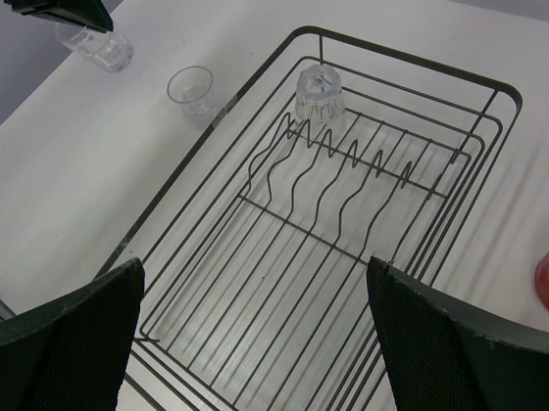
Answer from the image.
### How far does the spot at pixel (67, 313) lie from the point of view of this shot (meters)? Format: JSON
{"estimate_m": 0.090}

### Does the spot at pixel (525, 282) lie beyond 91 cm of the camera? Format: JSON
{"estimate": false}

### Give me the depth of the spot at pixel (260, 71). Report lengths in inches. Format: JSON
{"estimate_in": 16.8}

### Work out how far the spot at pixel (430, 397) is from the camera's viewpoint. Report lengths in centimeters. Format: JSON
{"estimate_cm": 9.4}

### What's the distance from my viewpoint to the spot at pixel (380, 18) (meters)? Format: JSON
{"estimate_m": 0.585}

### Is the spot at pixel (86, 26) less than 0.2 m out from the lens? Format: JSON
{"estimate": false}

